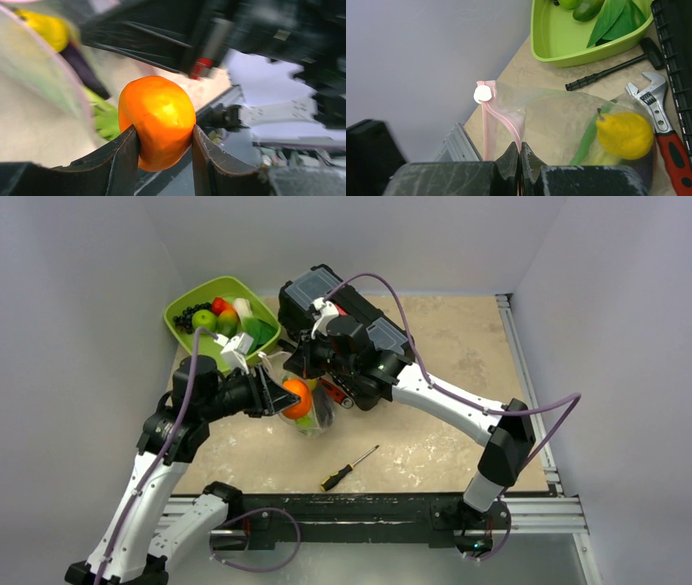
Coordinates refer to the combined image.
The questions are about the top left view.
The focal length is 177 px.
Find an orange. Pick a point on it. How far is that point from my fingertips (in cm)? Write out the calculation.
Where the fingertips would meet: pixel (166, 128), depth ≈ 14.8 cm
Orange: pixel (157, 120), depth ≈ 11.7 cm
Ahead = object depth − fingertip depth = 11.7 − 14.8 = -3.1 cm
Right of the fingertips ≈ -0.5 cm
Down from the fingertips ≈ -1.0 cm
Straight-line distance = √(ahead² + right² + down²) = √((-3.1)² + (-0.5)² + (-1.0)²) = 3.3 cm
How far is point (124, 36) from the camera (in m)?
0.127
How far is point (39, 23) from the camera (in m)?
0.242
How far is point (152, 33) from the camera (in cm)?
12.3
